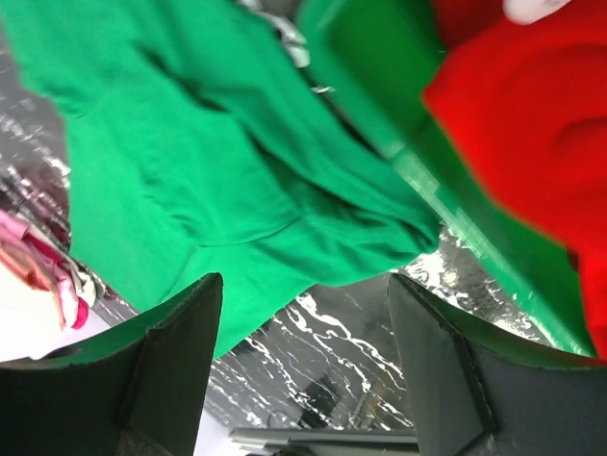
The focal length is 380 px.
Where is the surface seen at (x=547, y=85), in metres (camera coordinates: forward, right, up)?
(0.101, 0.067, 0.039)

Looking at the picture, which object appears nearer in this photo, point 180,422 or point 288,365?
point 180,422

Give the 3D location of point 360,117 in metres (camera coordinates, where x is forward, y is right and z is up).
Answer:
(0.147, 0.022, 0.043)

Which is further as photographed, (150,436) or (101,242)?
(101,242)

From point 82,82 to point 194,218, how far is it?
0.157 meters

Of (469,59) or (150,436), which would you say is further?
(469,59)

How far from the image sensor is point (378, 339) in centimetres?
34.7

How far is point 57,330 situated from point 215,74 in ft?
2.433

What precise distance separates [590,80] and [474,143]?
0.114ft

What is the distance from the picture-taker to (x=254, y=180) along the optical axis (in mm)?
292

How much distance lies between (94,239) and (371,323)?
1.493ft

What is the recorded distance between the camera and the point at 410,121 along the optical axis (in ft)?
0.480

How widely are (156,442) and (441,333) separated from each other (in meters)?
0.071

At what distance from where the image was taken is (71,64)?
0.333 metres

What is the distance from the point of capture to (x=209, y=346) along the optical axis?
0.426 ft

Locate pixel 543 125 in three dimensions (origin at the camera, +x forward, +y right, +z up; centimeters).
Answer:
(10.6, 6.8, 2.9)

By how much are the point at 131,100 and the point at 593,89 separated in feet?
1.055

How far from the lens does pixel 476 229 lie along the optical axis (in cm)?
14.8

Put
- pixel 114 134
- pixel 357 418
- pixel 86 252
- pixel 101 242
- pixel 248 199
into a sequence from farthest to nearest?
pixel 86 252 → pixel 101 242 → pixel 357 418 → pixel 114 134 → pixel 248 199

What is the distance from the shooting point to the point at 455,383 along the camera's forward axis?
0.082m

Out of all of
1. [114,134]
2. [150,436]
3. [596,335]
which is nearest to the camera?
[150,436]

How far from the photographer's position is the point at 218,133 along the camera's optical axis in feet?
0.929

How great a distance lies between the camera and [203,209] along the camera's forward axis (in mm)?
358
